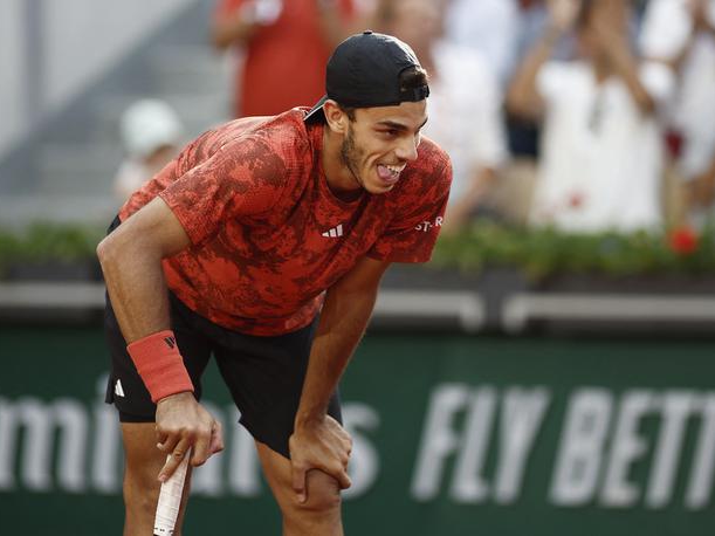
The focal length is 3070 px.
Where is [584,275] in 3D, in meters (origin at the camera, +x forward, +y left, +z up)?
(14.65, -1.08, -0.04)

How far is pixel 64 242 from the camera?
595 inches

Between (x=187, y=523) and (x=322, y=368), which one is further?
(x=187, y=523)

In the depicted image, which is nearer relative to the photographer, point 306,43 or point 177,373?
point 177,373

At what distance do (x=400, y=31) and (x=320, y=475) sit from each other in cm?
547

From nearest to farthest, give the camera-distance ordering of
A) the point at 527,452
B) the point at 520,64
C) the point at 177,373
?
1. the point at 177,373
2. the point at 527,452
3. the point at 520,64

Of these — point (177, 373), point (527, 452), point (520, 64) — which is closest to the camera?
point (177, 373)

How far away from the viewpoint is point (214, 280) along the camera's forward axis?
33.1 feet

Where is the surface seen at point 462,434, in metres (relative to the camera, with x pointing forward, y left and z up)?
(14.79, -0.51, -0.80)

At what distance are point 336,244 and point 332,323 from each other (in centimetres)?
71

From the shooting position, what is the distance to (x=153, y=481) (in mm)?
10484

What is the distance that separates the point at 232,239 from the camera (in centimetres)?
972

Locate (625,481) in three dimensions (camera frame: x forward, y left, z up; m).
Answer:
(14.73, -1.29, -1.02)

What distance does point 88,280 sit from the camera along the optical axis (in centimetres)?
1506

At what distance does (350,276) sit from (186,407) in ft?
5.46

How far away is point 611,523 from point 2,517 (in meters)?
2.99

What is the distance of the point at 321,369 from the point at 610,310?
4469 mm

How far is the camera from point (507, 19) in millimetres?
18375

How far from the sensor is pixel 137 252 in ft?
28.7

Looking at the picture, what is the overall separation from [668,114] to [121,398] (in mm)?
6594

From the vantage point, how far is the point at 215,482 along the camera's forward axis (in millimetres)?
15078

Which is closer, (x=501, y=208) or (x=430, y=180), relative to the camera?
(x=430, y=180)

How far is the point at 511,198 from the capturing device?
17.2 meters
